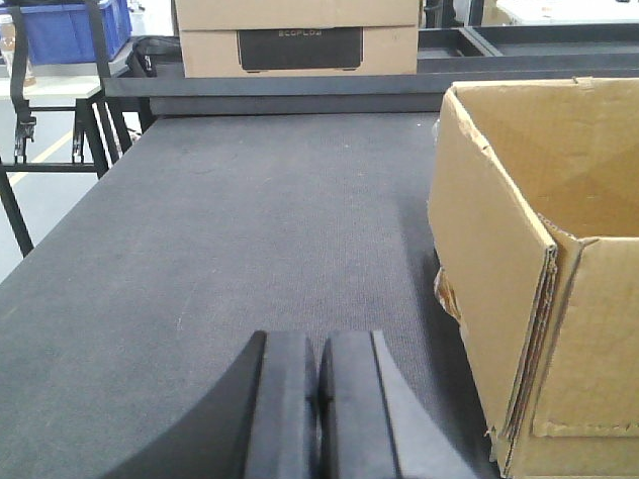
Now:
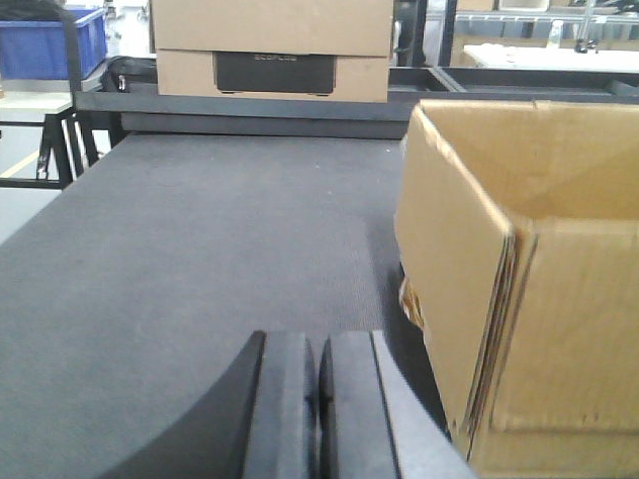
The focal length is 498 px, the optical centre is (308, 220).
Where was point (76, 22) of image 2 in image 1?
[99, 3]
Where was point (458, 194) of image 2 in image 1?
[495, 195]
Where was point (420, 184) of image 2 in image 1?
[454, 175]
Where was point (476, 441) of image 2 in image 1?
[516, 446]
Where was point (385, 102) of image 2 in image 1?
[415, 73]
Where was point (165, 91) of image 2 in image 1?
[191, 73]
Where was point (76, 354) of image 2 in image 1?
[121, 352]
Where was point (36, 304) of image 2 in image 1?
[81, 302]
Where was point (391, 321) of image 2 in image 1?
[427, 312]
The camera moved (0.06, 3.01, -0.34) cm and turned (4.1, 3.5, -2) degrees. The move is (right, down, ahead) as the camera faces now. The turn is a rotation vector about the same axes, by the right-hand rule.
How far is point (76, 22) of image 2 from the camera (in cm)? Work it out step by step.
Match in image 1: (99, 3)
Lens distortion: small
Corrected for the turn = (99, 3) rotated by (-4.1, -3.5, 2) degrees = (76, 31)
Shift in y = 31 - 22 = 9 px, too small to triangulate
Depth: about 152.1 cm
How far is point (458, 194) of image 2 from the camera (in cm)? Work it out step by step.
Match in image 1: (495, 195)
Lens distortion: small
Corrected for the turn = (495, 195) rotated by (-4.1, -3.5, 2) degrees = (461, 237)
Shift in y = 237 - 194 = 43 px
Pixels from centre = 237 - 220 = 17 px
Depth = (focal length * move down - pixels from centre * move ahead) / shift = (498 * 3.01 - 17 * (-0.34)) / 43 = (1498.98 - (-5.78)) / 43 = 1504.76 / 43 = 35.0 cm
